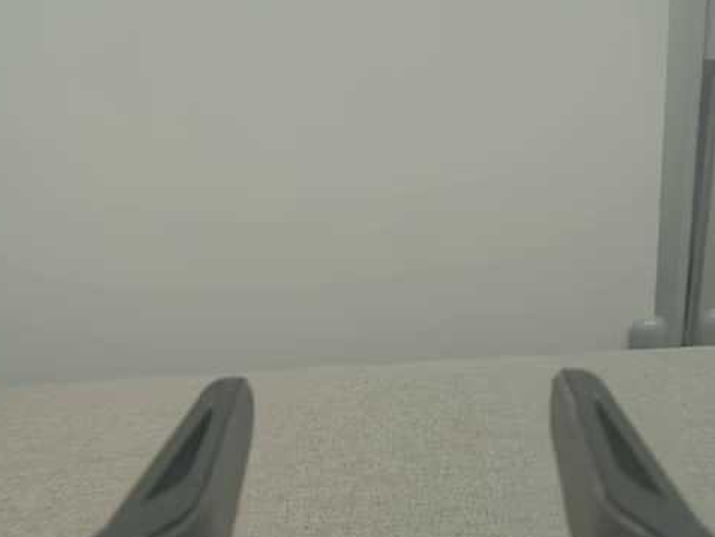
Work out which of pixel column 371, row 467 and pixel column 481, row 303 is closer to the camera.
pixel column 371, row 467
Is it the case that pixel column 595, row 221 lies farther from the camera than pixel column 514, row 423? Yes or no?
yes
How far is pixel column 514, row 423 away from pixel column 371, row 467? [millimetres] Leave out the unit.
83
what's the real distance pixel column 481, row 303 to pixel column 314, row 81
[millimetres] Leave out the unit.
268
